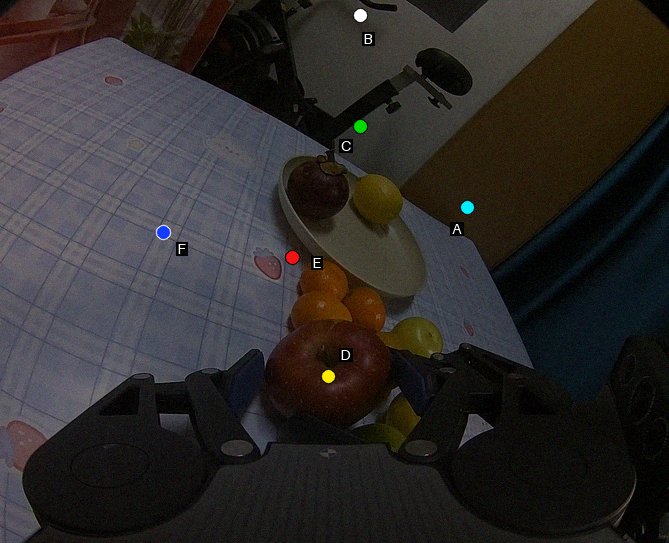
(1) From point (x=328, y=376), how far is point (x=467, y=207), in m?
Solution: About 0.689 metres
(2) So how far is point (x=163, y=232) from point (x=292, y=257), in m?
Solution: About 0.096 metres
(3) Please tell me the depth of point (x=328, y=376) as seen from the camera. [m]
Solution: About 0.119 metres
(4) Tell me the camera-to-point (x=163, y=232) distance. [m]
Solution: About 0.168 metres
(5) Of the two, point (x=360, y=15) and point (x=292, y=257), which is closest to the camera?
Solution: Point (x=292, y=257)
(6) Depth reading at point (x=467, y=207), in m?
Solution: About 0.684 metres
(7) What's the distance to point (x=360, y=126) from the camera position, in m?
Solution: About 1.217 metres
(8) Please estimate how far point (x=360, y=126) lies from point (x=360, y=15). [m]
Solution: About 0.524 metres
